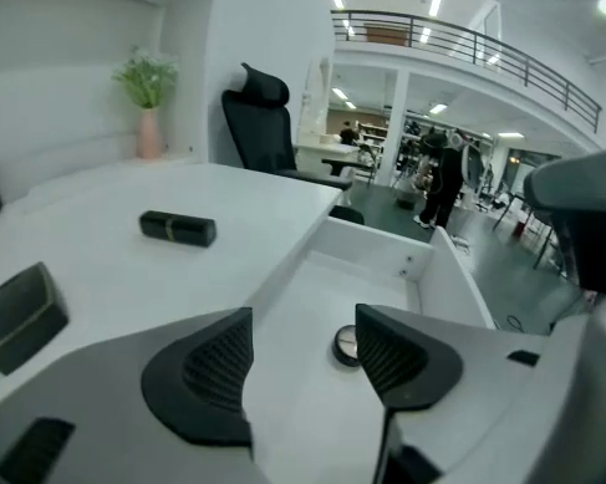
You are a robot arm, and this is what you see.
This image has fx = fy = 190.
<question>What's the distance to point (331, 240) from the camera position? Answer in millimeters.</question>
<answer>The distance from the camera to point (331, 240) is 368 mm.</answer>
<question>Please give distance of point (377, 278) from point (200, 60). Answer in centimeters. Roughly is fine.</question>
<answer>Point (377, 278) and point (200, 60) sit about 64 cm from each other.</answer>
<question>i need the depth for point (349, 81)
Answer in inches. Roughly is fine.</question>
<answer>Relative to the camera, point (349, 81) sits at a depth of 129 in.</answer>
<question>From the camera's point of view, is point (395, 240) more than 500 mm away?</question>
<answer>Nope</answer>
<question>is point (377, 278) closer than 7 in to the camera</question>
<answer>Nope</answer>
